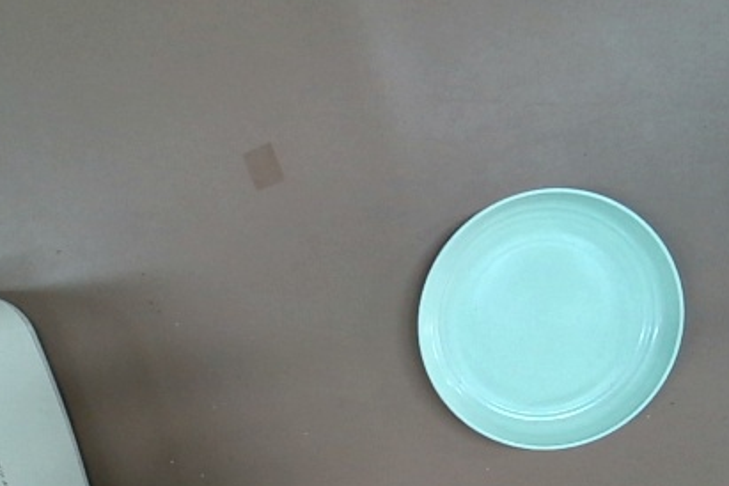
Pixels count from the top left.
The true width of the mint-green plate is 20.0 centimeters.
